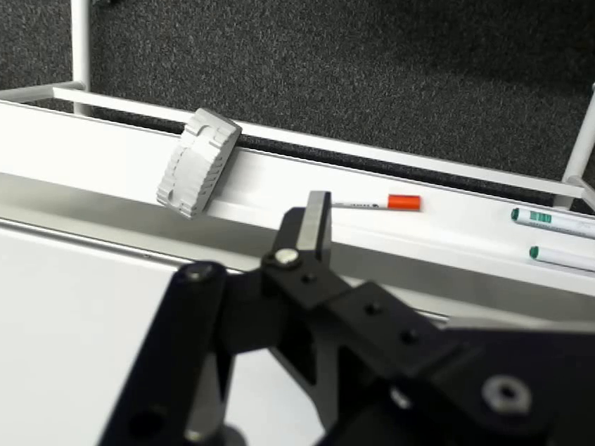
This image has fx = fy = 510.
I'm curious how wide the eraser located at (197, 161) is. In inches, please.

Just about 2.4 inches.

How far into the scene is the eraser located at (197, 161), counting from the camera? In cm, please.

58.2 centimetres, roughly.

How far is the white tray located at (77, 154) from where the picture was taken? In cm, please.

Depth: 69.9 centimetres.

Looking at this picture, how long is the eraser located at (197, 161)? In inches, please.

My estimate is 5.0 inches.

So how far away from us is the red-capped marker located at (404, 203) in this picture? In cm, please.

Somewhere near 63.4 centimetres.

